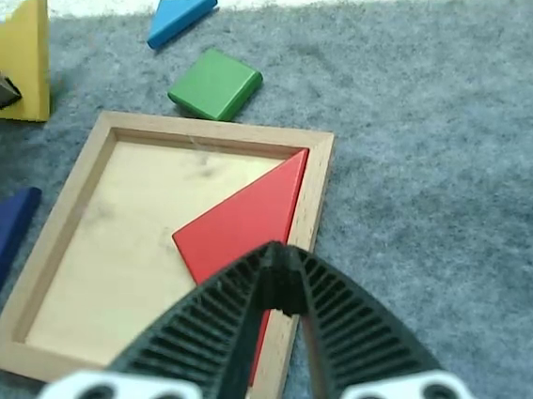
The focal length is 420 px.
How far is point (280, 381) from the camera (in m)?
0.147
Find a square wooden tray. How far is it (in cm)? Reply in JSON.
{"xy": [105, 269], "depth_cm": 18.1}
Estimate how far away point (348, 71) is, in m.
0.213
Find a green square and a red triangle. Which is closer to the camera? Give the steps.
Green square: at (214, 88), depth ≈ 21.0 cm
Red triangle: at (254, 216), depth ≈ 17.4 cm
Compare the depths: 17.4 < 21.0
Answer: red triangle
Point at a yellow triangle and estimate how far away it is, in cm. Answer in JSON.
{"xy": [23, 32], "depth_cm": 22.4}
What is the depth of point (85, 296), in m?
0.177
